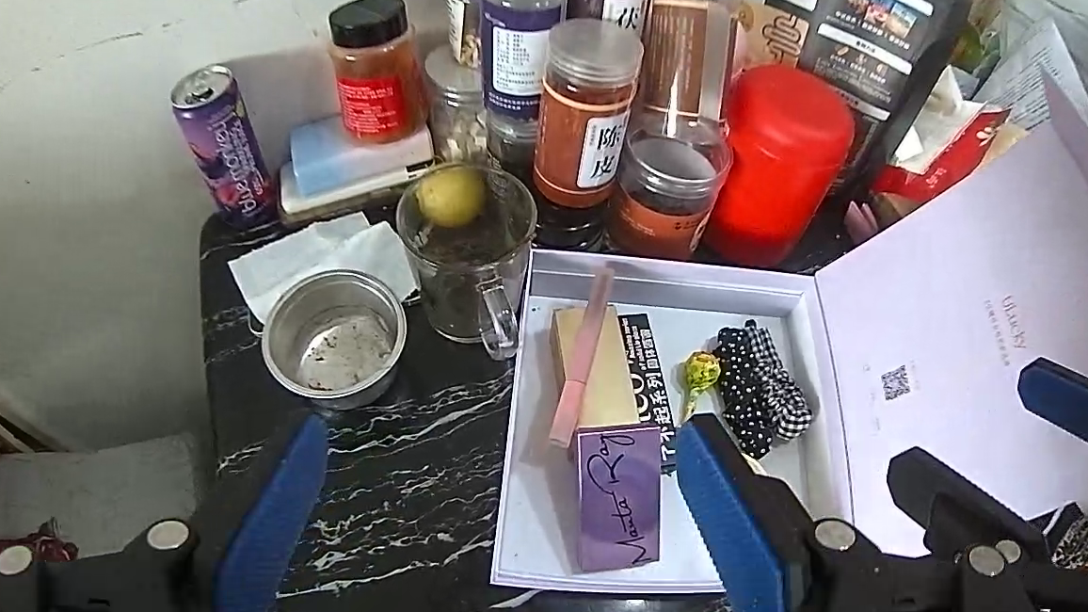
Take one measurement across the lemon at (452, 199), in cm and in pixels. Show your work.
Actual span ≈ 4.9 cm
Edges: (444, 166), (460, 227)
Span in pixels = sqrt((460 - 444)^2 + (227 - 166)^2) = 63 px
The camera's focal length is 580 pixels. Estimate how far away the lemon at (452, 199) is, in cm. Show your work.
Distance from the camera = focal length * actual span / span in pixels = 580 * 4.9 / 63 = 45.1 cm
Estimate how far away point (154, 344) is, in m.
0.627
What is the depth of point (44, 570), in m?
0.061
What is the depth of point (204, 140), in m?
0.405
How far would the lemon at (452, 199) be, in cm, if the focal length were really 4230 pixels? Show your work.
Distance from the camera = focal length * actual span / span in pixels = 4230 * 4.9 / 63 = 329.0 cm
